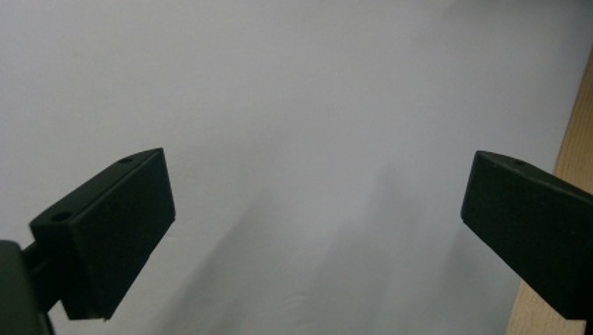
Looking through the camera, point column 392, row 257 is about 12.1 centimeters away.
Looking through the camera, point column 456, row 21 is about 20.8 centimeters away.
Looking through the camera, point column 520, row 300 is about 11.3 centimeters away.
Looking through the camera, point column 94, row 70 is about 18.2 centimeters away.
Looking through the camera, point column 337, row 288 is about 11.5 centimeters away.
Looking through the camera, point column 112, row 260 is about 6.8 centimeters away.
